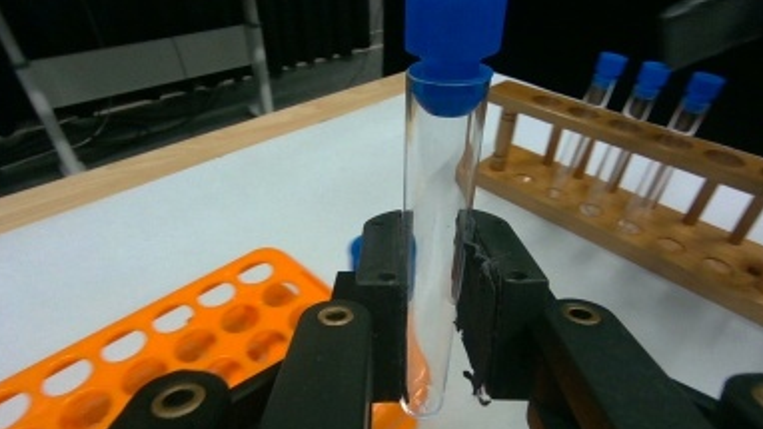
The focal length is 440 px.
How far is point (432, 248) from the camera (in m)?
0.081
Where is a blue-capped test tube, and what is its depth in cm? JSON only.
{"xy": [704, 86], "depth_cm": 25.4}
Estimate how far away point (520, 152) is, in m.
0.403
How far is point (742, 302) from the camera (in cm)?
27.2
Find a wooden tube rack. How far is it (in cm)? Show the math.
Position in the image: (748, 278)
Edge pixels: (626, 256), (665, 131)
Apparent span = √((665 − 626)² + (256 − 131)²) = 131 px
Actual span ≈ 8.9 cm
Distance = focal length × actual span ÷ apparent span = 440 × 8.9 ÷ 131 = 29.9 cm
